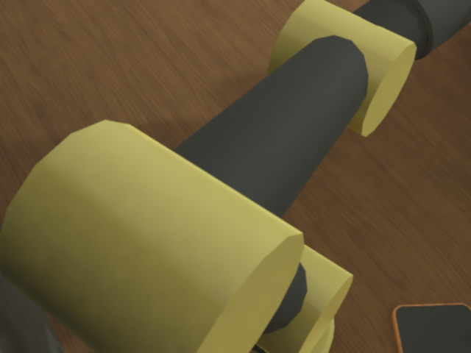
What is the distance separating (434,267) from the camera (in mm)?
598

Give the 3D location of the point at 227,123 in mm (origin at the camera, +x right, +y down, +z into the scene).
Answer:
(-4, -27, 311)

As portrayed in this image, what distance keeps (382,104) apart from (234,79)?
267mm

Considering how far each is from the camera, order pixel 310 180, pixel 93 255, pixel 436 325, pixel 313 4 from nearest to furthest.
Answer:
pixel 93 255 < pixel 313 4 < pixel 436 325 < pixel 310 180

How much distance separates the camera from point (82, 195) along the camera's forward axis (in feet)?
0.742

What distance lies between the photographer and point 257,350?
0.512 meters

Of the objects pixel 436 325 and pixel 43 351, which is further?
pixel 436 325

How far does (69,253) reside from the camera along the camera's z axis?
0.728 ft

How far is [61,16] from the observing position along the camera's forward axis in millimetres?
803

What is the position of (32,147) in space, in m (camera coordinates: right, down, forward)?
(-0.225, -0.032, 0.681)

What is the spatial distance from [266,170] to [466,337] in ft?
1.161

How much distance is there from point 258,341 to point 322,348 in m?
0.085

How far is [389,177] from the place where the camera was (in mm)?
658

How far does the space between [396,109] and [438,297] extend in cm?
23.3

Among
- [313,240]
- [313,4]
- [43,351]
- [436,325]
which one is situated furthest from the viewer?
[313,240]

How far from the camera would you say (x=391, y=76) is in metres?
0.485

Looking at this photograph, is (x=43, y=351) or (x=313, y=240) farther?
(x=313, y=240)

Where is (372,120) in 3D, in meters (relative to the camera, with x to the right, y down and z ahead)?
(0.113, -0.047, 0.508)

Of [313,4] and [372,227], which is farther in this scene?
[372,227]

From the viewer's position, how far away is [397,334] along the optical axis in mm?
552

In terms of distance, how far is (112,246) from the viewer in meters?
0.218

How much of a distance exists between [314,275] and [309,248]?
37mm

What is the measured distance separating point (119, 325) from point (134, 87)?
21.50 inches
